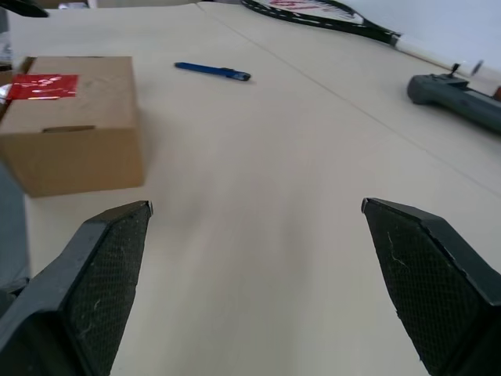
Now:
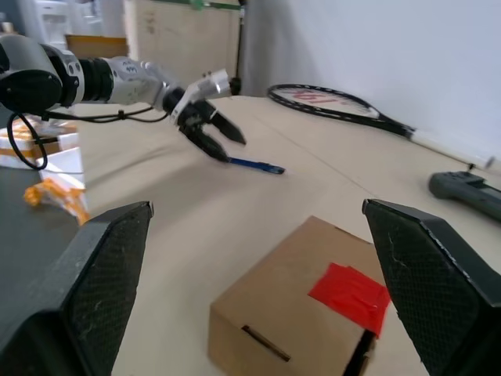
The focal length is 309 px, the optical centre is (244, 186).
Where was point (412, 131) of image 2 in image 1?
[398, 36]
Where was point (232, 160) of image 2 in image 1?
[192, 67]
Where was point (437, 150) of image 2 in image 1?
[423, 58]
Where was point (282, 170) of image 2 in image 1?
[248, 76]
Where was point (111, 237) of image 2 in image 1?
on the gripper
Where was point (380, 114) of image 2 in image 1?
[364, 20]
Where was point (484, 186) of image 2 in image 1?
[467, 88]
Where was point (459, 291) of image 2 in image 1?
on the gripper
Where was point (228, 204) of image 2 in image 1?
[184, 111]
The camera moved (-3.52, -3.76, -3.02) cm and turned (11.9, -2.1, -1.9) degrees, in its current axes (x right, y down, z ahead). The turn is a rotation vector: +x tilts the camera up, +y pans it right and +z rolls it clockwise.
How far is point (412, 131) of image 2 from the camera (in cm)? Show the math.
Match in image 1: (398, 36)
Lens distortion: small
With the camera's turn undone = (398, 36) rotated by (-11.9, 2.1, 1.9) degrees = (404, 112)
Parallax in y = 112 - 131 = -19 px
Pixels from centre = 112 - 186 = -74 px
Depth = (focal length * move down - pixels from centre * move ahead) / parallax = (309 * (-3.76) - (-74) * (-3.02)) / (-19) = (-1161.84 - 223.48) / (-19) = -1385.32 / (-19) = 72.9 cm
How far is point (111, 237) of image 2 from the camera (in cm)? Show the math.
Match in image 1: it moves with the camera, so can't triangulate
Depth by eye ~ 7.1 cm
